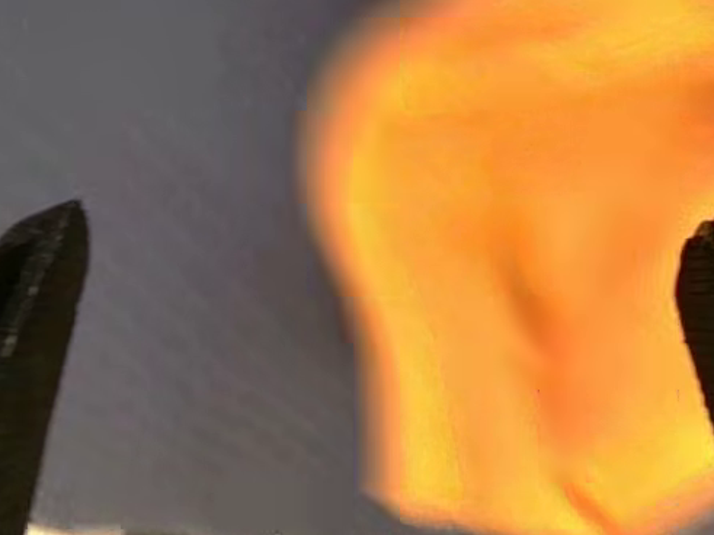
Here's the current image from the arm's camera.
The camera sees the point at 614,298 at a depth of 0.218 meters.
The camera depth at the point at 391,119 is 0.196 meters.
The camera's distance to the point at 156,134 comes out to 0.185 meters.
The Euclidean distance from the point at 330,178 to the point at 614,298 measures 0.072 meters.
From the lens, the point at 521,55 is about 0.200 meters away.
